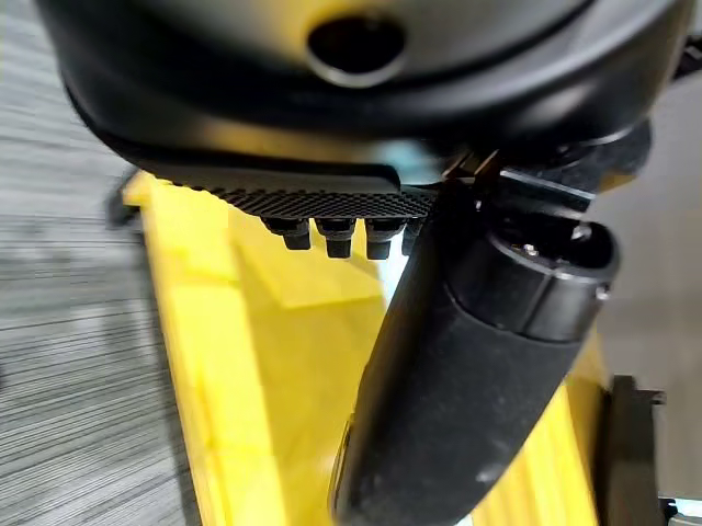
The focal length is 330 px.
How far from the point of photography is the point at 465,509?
10.4 cm

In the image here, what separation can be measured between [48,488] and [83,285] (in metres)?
0.295

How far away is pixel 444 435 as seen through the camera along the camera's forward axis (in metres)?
0.095

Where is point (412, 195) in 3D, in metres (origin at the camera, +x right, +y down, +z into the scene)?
(0.012, -0.021, 0.088)

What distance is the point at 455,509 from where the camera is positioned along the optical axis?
10.5 centimetres

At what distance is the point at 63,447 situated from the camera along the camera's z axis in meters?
0.480

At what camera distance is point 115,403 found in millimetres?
535

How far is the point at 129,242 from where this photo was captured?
1.929ft

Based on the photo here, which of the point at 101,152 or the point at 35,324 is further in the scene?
the point at 101,152

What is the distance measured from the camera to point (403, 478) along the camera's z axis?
105 mm

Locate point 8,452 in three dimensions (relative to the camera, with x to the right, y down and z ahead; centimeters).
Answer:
(-48.6, 23.9, 43.5)

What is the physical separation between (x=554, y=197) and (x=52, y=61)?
0.814 metres

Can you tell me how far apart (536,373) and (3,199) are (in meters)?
0.704

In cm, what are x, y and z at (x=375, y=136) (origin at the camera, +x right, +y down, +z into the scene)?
(0.2, -2.4, 5.8)

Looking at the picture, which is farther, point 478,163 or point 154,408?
point 154,408

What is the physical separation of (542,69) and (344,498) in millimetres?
134

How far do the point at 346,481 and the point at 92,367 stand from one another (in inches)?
23.25

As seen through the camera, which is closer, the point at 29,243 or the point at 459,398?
the point at 459,398

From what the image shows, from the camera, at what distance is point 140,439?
0.552m

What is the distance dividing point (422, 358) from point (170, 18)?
0.083 meters

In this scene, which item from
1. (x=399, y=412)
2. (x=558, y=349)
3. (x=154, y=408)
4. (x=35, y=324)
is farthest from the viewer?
(x=154, y=408)

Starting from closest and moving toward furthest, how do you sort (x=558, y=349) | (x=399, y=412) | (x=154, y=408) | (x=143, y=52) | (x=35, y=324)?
(x=143, y=52) < (x=558, y=349) < (x=399, y=412) < (x=35, y=324) < (x=154, y=408)

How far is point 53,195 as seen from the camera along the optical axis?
518 mm
